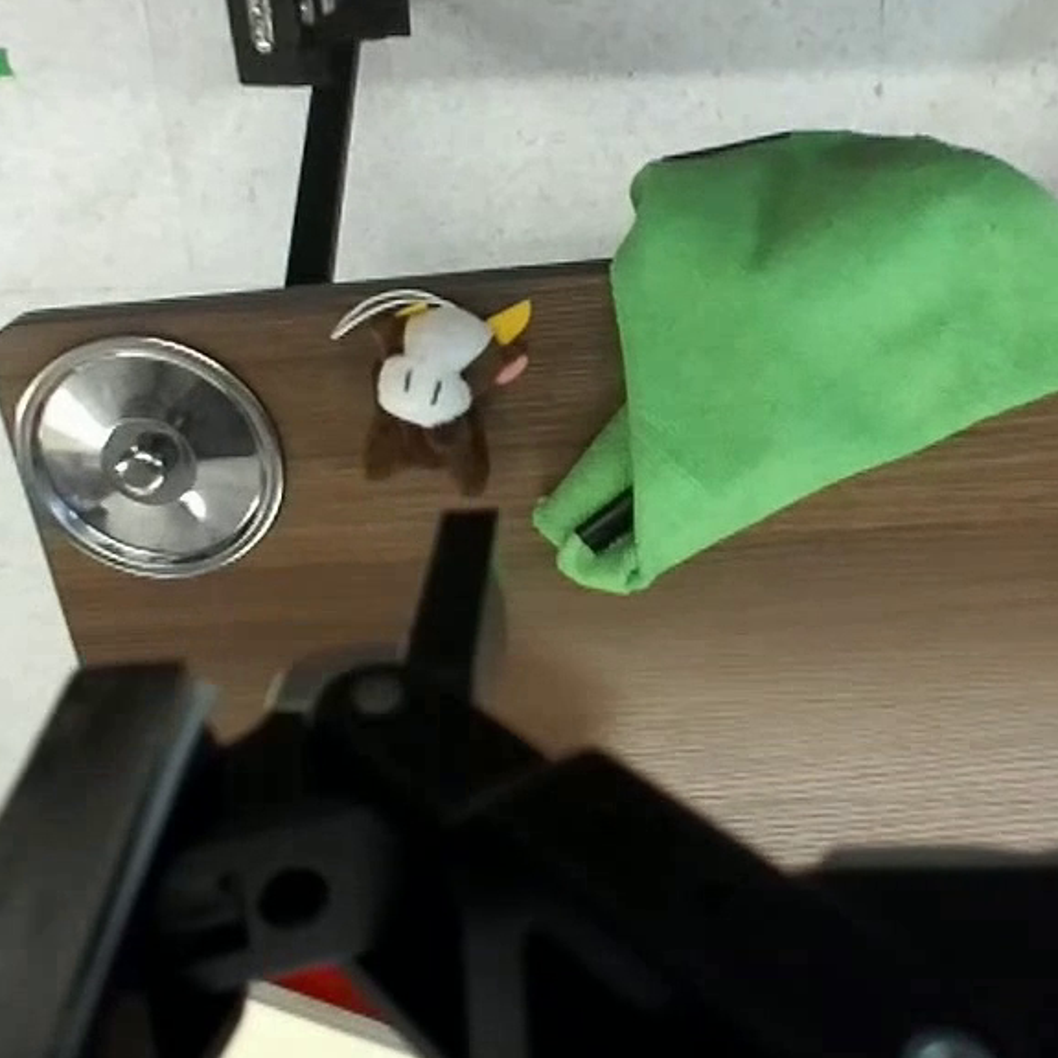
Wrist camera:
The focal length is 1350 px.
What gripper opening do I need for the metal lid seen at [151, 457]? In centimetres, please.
9.8cm.

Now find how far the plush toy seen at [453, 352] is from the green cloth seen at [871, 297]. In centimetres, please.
13.9cm.

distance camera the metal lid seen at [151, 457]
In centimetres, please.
49.8cm.

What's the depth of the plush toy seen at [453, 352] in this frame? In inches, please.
17.8in.

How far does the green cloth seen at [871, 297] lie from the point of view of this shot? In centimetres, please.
42.8cm.

